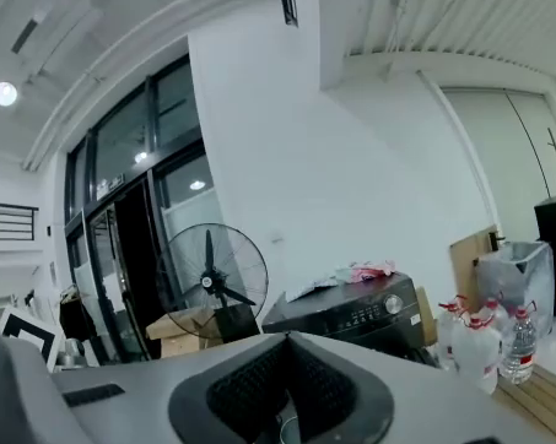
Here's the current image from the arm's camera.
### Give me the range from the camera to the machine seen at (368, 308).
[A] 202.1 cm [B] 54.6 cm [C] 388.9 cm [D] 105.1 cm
[B]

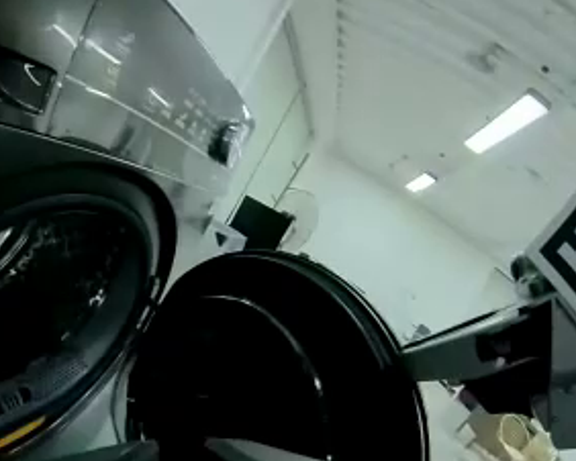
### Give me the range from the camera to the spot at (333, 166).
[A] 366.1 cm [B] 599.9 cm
[B]

